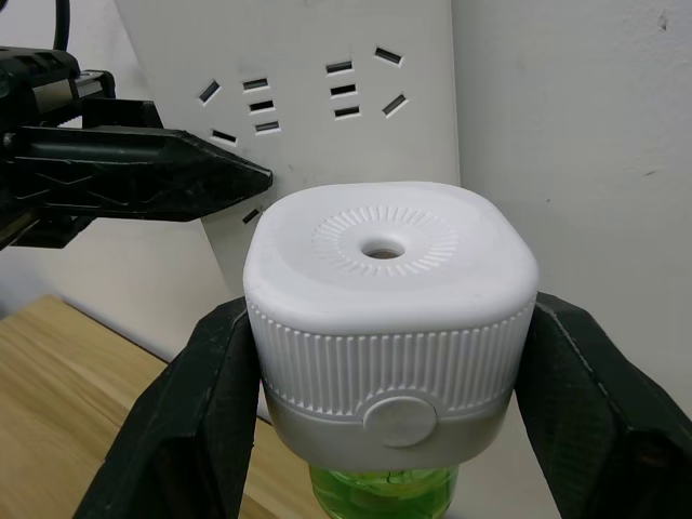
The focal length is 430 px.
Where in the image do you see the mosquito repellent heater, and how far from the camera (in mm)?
[389, 314], 68 mm

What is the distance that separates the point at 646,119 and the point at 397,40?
0.313ft

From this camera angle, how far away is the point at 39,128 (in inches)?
4.81

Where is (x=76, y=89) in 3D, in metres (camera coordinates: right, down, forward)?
(-0.099, -0.062, 0.152)

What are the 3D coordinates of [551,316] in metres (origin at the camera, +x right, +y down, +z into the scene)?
(0.038, 0.011, 0.079)

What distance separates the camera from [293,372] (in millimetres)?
75

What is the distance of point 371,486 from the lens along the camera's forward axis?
0.094m

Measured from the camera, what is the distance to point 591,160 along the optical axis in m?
0.160

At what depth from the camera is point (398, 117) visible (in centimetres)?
13.0

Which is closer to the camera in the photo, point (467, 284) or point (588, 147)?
point (467, 284)

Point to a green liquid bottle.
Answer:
(384, 492)

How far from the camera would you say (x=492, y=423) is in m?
0.083

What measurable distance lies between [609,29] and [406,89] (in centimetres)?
7.5

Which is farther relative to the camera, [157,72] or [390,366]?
[157,72]

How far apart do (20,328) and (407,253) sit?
0.589m

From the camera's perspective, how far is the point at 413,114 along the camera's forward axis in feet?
0.425

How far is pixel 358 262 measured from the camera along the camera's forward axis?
3.21 inches

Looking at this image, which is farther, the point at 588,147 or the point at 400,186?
the point at 588,147

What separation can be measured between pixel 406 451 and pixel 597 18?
14.9 centimetres
